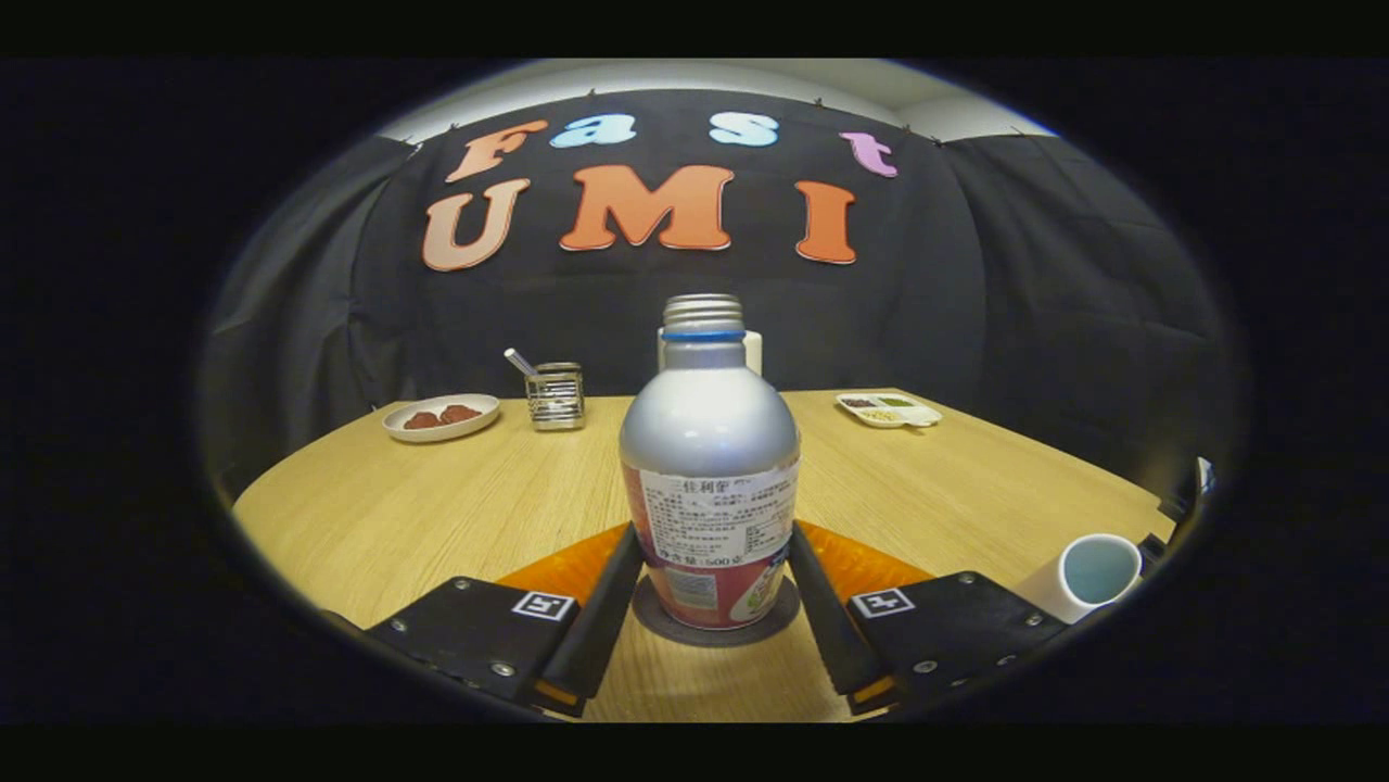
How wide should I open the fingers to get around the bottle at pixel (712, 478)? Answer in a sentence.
To fit around the bottle at pixel (712, 478), the fingers should spread 57mm.
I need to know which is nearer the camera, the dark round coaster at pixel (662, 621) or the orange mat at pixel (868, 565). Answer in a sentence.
Looking at the dark round coaster at pixel (662, 621) and the orange mat at pixel (868, 565), what sits nearer the lens is the orange mat.
